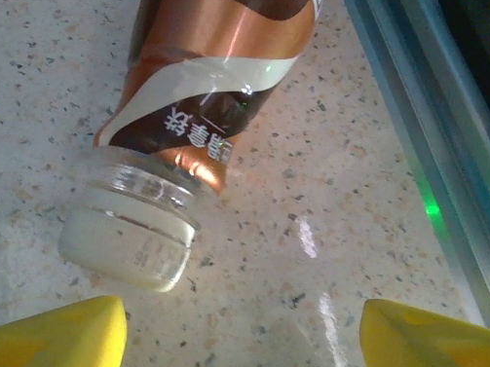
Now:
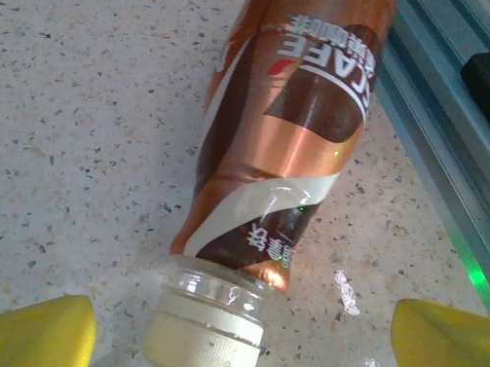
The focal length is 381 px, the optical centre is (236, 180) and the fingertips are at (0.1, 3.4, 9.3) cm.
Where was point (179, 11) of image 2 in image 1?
out of view
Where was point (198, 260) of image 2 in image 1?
[118, 149]
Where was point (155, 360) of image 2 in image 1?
[81, 259]
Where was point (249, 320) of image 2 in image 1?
[178, 216]
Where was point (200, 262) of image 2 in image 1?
[120, 151]
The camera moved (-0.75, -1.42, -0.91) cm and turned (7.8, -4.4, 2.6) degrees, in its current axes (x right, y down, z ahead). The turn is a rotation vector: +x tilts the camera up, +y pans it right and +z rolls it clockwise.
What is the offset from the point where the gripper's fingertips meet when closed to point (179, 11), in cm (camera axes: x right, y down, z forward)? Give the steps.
Same point in image 1: out of view, so can't triangulate
Depth by eye ≈ 20.4 cm
Right of the camera ≈ -3.1 cm
Down from the camera ≈ -9.2 cm
From the fingertips = (right, down, depth) - fingertips = (-3.1, -9.2, 20.4) - (0.1, 3.4, 9.3) = (-3.2, -12.6, 11.1) cm
Between the fingers? no
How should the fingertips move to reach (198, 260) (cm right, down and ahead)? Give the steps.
Same point in image 1: (118, 149)
Lens distortion: small
Corrected for the turn = (118, 149) rotated by (-7.8, 4.4, -2.6) degrees = (149, 206)
Shift in y = 206 - 260 = -54 px
Pixels from centre = 206 - 180 = 26 px
Depth = (focal length × move down - pixels from centre × move ahead) / shift = (381 × (-1.42) - 26 × (-0.91)) / (-54) = (-541.02 - (-23.66)) / (-54) = -517.36 / (-54) = 9.6 cm
Right of the camera = (x - centre x) × depth / focal length = (198 - 236) × 9.6 / 381 = -1.0 cm
Down from the camera = (y - centre y) × depth / focal length = (260 - 180) × 9.6 / 381 = 2.0 cm
From the fingertips = (right, down, depth) - fingertips = (-1.0, 2.0, 9.6) - (0.1, 3.4, 9.3) = (-1.1, -1.4, 0.3) cm
Between the fingers? maybe
